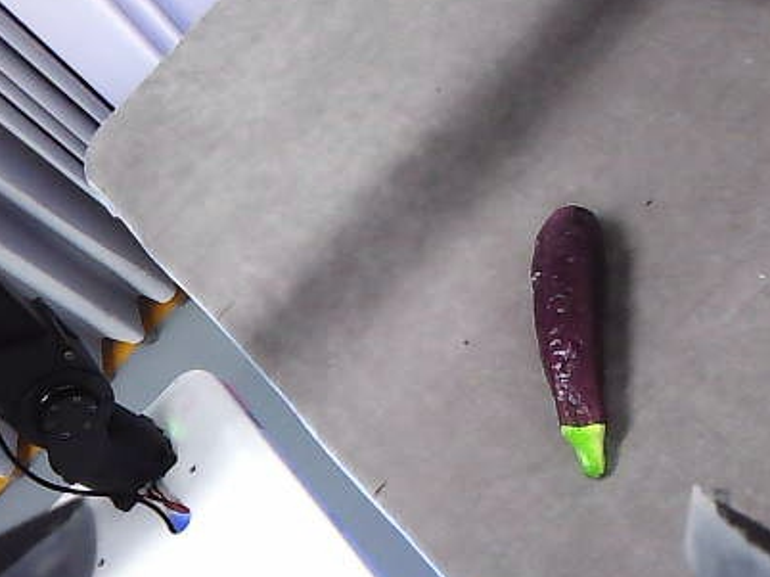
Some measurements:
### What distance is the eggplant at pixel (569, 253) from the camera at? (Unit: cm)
50.5 cm

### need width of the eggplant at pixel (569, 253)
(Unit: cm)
3.4 cm

